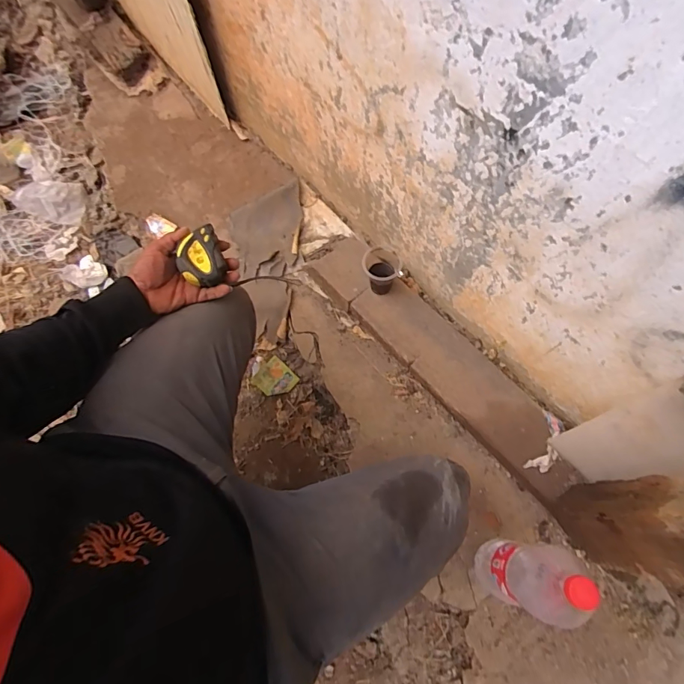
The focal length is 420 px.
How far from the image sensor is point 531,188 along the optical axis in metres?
0.493

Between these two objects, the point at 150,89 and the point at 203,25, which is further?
the point at 150,89

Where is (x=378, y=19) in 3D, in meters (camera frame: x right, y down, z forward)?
(0.044, -0.392, 0.508)

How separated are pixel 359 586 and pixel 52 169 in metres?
1.373

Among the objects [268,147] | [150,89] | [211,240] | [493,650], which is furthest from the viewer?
[150,89]

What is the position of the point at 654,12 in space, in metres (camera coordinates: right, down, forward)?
(0.227, -0.240, 0.303)

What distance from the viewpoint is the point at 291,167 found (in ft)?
3.353

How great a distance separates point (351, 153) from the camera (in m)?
0.769

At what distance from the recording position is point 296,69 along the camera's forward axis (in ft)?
2.415

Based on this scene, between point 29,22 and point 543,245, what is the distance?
1.859 metres

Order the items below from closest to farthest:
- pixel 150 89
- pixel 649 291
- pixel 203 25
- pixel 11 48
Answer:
pixel 649 291, pixel 203 25, pixel 150 89, pixel 11 48

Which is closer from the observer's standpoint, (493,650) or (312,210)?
(493,650)

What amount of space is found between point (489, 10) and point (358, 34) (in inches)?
8.66

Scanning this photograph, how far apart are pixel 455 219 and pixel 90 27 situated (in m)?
1.324

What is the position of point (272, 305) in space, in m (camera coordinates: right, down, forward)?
(-0.154, -0.081, 0.929)

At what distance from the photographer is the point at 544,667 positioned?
679mm

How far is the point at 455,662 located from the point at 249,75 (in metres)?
1.185

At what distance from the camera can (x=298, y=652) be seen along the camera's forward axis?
17.53 inches

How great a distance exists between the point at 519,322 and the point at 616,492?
0.279 meters

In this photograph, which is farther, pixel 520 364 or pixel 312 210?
pixel 312 210

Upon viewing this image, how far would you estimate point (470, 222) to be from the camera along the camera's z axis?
623 millimetres

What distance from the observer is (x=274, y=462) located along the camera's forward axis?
86.1cm

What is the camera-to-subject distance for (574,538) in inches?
26.02
